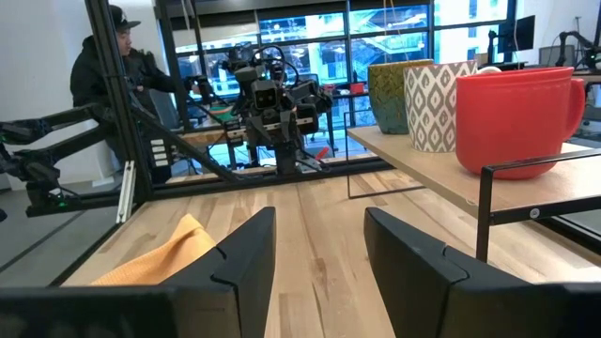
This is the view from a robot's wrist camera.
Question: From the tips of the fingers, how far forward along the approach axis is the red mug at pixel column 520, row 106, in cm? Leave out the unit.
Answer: 14.4

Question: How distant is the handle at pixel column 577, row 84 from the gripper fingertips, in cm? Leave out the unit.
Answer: 27.8

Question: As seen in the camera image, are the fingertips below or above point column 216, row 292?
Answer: above

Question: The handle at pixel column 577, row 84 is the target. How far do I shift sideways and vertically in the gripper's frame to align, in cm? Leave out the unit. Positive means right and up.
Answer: [22.0, 3.3]

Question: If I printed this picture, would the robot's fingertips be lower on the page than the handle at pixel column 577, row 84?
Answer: yes

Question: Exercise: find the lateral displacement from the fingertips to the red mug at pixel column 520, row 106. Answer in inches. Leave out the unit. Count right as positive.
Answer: 6.4

